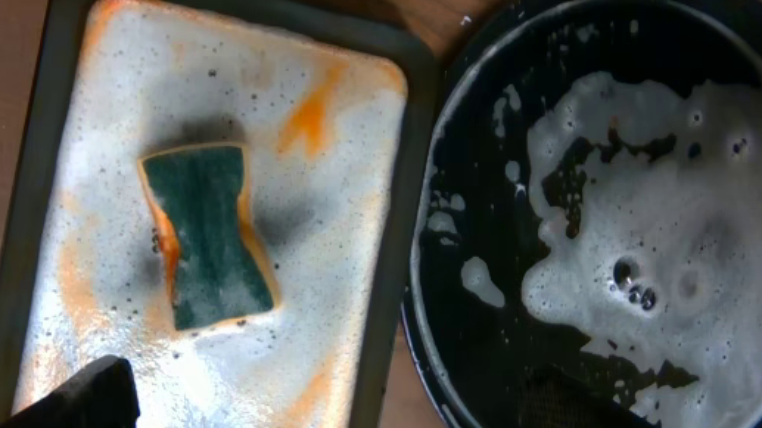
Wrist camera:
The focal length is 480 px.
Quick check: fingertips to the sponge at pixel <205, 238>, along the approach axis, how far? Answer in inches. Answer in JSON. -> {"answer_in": 5.3}
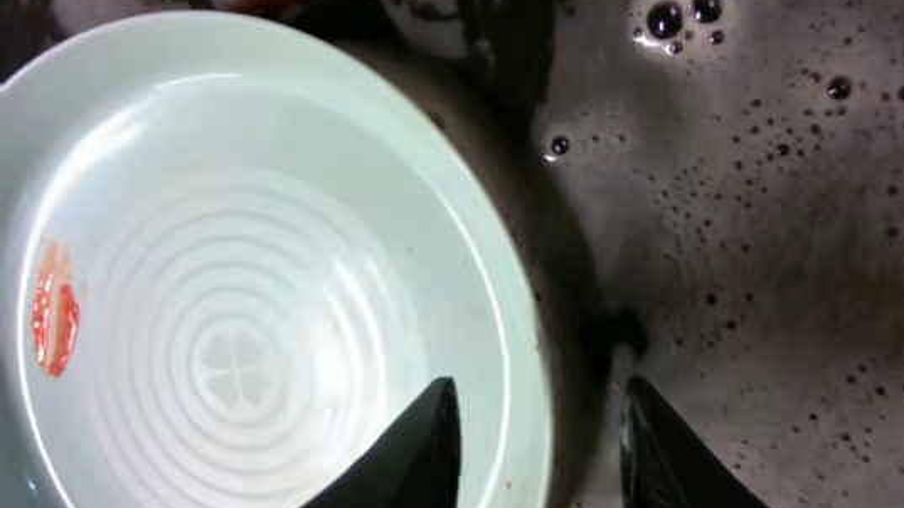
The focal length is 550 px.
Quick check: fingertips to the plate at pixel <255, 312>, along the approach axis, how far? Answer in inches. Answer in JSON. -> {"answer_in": 2.0}
